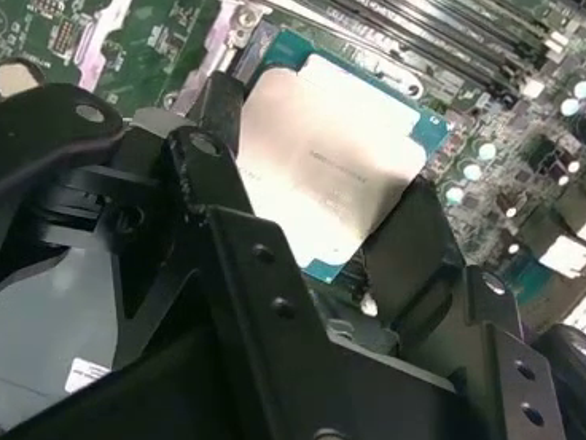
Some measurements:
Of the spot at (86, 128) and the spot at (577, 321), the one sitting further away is the spot at (577, 321).
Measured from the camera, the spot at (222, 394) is 7.3 cm away.
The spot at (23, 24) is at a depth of 26.8 cm.
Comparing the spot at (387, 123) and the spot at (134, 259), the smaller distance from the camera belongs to the spot at (134, 259).
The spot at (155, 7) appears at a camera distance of 26.6 cm.
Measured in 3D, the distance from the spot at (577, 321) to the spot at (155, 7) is 24.4 cm.
